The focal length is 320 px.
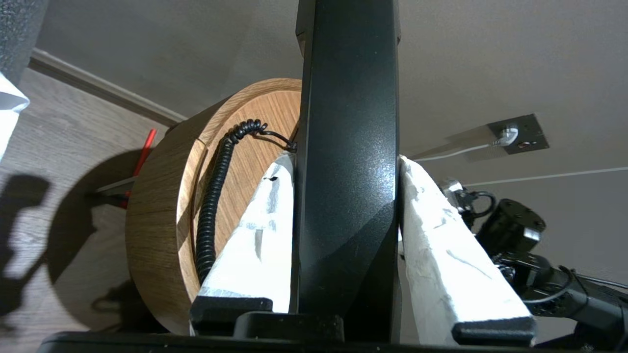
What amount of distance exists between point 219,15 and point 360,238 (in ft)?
1.61

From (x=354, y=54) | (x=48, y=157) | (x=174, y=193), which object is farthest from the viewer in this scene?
(x=48, y=157)

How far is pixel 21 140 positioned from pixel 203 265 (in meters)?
0.65

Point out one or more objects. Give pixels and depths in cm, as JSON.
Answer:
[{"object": "phone handset", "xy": [348, 146], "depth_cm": 9.9}]

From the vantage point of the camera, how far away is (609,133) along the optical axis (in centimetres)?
66.3

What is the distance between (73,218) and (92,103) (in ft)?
0.91

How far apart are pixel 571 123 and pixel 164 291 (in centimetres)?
78.4

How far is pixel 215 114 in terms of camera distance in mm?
363

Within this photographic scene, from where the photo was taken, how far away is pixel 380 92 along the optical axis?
102 mm

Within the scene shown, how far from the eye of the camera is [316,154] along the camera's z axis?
9.8 centimetres

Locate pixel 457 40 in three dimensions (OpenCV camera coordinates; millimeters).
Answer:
(212, -211, 477)

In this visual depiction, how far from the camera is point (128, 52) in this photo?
59.2 cm

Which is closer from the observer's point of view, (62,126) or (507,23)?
(507,23)

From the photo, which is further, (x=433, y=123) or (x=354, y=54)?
(x=433, y=123)

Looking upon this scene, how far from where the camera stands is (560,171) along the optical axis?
0.86 metres

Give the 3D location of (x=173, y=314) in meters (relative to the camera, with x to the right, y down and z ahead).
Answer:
(-0.147, 0.137, 0.329)

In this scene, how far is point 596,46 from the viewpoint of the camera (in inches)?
18.02

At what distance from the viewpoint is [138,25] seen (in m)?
0.51
